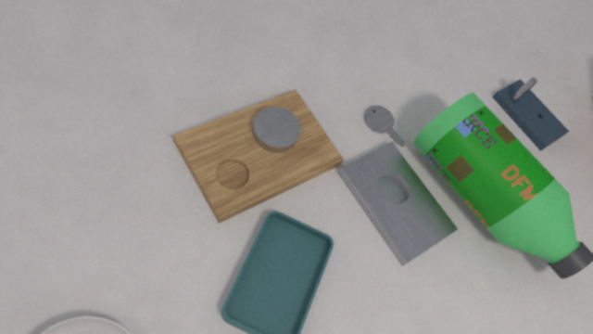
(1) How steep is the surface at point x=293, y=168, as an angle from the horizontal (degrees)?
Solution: 0°
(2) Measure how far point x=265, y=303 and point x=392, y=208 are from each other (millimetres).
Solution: 126 millimetres
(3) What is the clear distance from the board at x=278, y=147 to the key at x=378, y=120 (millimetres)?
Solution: 46 millimetres
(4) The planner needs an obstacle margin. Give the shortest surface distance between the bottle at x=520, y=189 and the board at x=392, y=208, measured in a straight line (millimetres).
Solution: 14 millimetres
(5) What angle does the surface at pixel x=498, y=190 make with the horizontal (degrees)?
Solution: 53°
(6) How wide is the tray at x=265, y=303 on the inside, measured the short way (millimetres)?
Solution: 51 millimetres
